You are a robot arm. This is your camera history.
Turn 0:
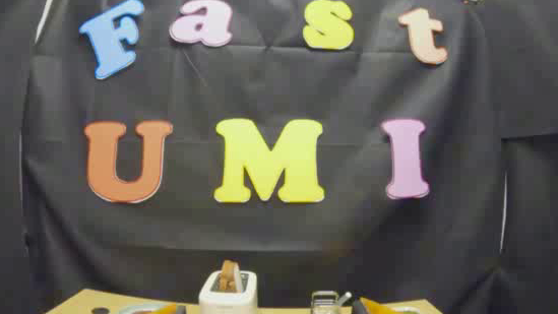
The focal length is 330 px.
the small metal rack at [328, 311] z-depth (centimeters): 74.2
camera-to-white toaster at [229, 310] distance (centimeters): 63.0
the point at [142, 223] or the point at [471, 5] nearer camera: point at [142, 223]
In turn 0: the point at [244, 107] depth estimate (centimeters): 109.8
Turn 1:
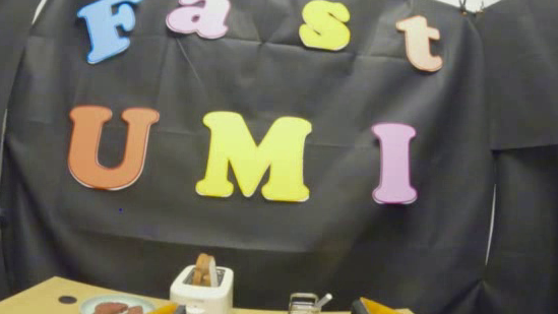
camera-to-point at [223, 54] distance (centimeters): 109.5
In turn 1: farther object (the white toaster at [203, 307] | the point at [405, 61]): point at [405, 61]
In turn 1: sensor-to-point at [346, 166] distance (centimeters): 104.9
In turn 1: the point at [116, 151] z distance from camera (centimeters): 99.5
